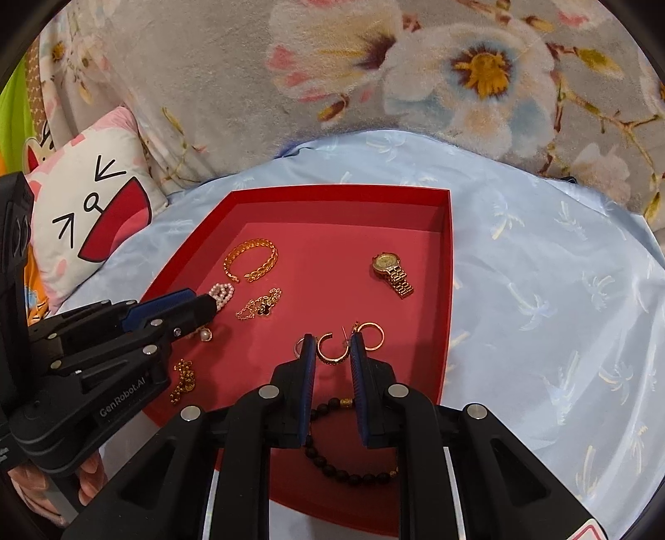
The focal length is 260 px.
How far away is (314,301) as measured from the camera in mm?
211

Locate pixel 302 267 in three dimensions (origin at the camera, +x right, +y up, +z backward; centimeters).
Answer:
(-2.9, 1.1, -23.8)

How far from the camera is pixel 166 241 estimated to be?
1.074 ft

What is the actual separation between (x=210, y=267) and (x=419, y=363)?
0.759 feet

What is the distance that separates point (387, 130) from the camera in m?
0.282

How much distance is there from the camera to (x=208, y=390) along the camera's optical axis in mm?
173

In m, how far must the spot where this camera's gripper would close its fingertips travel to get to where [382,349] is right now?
0.055

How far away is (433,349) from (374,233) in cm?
13.0

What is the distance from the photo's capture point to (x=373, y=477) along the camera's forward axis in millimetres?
116

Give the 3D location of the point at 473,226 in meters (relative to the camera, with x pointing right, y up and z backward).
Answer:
(0.132, 0.050, -0.215)

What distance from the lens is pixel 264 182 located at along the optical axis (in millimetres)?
343

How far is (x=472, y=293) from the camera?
188mm

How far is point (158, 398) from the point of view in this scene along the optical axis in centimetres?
16.8

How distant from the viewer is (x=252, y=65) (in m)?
0.238

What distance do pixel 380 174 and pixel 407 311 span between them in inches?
6.53

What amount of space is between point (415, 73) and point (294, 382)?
312 millimetres

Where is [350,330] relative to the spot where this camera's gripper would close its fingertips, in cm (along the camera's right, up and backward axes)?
(1.1, -0.1, -5.8)

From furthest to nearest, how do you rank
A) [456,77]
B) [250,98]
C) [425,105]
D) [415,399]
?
[250,98] > [425,105] > [456,77] > [415,399]

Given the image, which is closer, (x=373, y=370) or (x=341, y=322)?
(x=373, y=370)

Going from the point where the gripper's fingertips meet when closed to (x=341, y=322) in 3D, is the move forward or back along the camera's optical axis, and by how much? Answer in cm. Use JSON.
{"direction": "forward", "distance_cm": 6.4}

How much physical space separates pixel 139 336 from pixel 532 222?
0.316 meters

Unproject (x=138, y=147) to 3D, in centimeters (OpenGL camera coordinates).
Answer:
(-42.8, 29.0, -38.7)

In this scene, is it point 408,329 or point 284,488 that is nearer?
point 284,488

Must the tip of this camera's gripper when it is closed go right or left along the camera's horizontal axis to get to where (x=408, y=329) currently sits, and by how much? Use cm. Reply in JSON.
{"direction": "right", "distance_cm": 5.2}

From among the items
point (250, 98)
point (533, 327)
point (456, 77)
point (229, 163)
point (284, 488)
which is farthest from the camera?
point (229, 163)

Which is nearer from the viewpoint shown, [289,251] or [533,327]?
[533,327]

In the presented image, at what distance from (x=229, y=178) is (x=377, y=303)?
34.4cm
